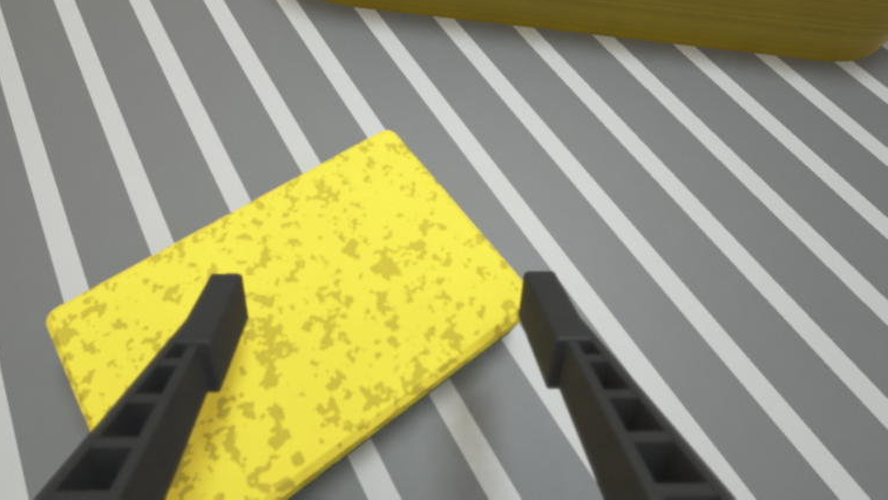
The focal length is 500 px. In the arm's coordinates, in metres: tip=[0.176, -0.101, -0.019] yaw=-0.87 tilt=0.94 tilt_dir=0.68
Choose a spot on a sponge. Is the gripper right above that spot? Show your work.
Sponge: at (320, 323)
Going straight down, the gripper lands at: (381, 318)
Gap right in the picture: about -0.016 m
Gap up in the picture: about -0.001 m
Picture right, in the arm's axes = (cos(yaw), sin(yaw)) = (cos(-0.87), sin(-0.87)) = (0.645, -0.764)
Picture up, in the arm's axes = (-sin(yaw), cos(yaw)) = (0.764, 0.645)
Move = gap right * picture right + gap up * picture up = -0.016 * (0.645, -0.764) + (-0.001) * (0.764, 0.645) = (-0.011, 0.012) m
Target = tip + move = (0.176, -0.101) + (-0.011, 0.012) = (0.165, -0.089) m
Distance to move = sqrt((-0.011)^2 + 0.012^2) = 0.016 m
Lined up (within 0.02 m)? 0.016 < 0.02, so yes
